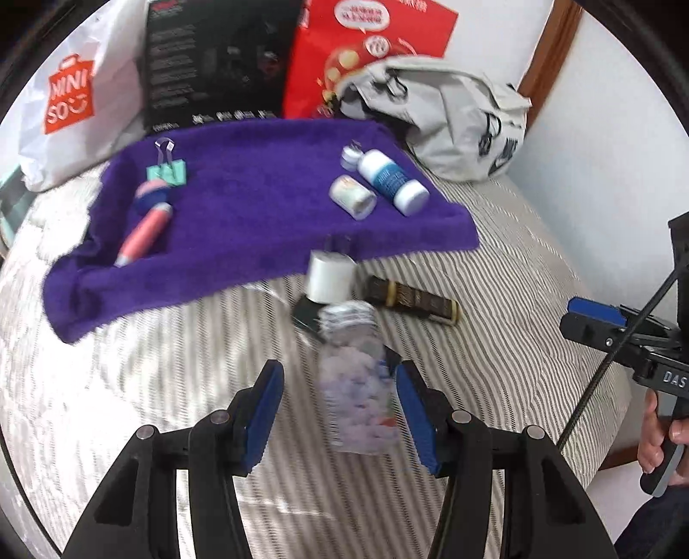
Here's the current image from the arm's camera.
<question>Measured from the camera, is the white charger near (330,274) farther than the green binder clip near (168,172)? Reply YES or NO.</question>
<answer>NO</answer>
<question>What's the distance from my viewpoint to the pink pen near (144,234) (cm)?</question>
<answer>Its depth is about 15.8 cm.</answer>
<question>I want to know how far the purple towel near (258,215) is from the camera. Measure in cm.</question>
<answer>Approximately 21.4 cm.</answer>
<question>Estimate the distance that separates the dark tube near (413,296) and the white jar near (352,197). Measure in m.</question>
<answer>~0.099 m</answer>
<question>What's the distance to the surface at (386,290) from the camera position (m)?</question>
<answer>I'd estimate 0.194 m.</answer>
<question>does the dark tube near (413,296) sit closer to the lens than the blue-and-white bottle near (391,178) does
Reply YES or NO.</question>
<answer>YES</answer>
